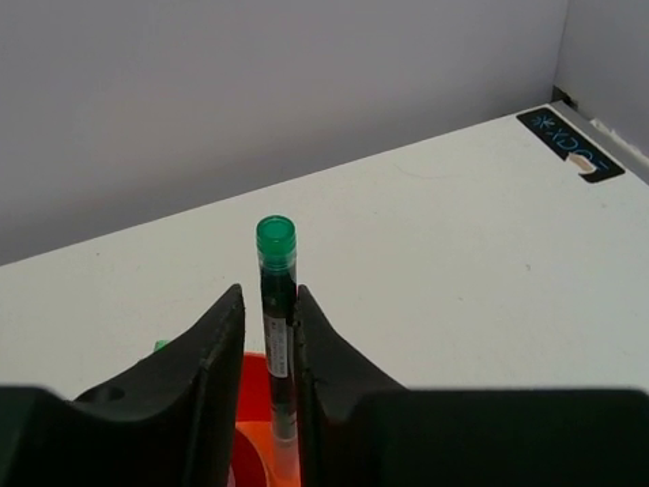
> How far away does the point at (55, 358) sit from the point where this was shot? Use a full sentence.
From the viewpoint of this photo, the point at (55, 358) is 37.8cm away.
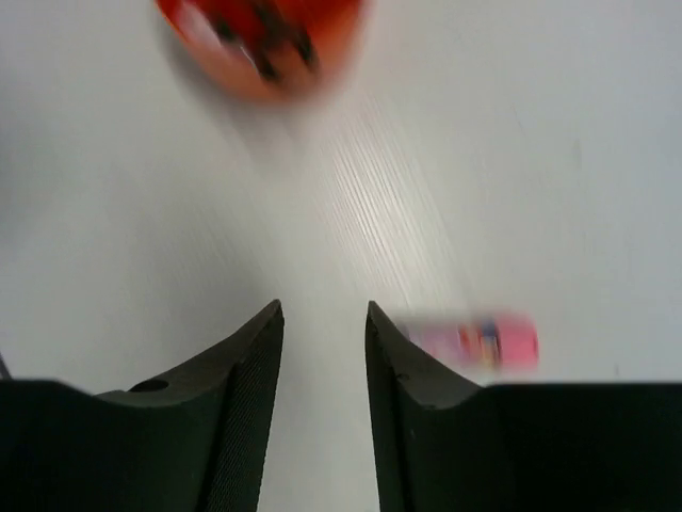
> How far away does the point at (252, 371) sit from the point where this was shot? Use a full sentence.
From the viewpoint of this photo, the point at (252, 371) is 9.3cm away.
